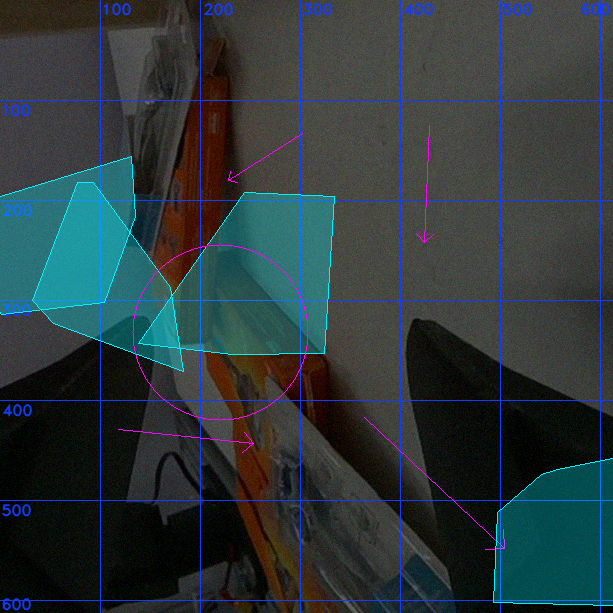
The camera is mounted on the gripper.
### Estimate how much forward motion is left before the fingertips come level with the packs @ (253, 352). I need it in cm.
~9.3 cm

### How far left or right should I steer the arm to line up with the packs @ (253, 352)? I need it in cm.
1.2 cm left

